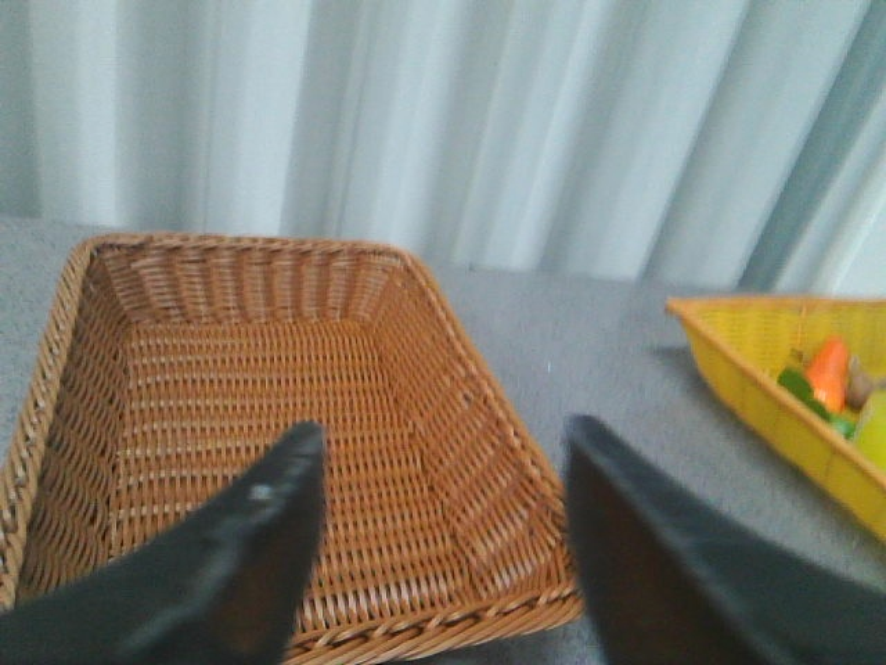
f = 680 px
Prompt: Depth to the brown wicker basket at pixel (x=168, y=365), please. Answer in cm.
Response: approximately 43.4 cm

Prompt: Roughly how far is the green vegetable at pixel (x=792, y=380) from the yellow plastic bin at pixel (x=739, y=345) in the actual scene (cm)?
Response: approximately 6.3 cm

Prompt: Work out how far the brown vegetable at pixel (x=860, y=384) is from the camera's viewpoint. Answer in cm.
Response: approximately 58.9 cm

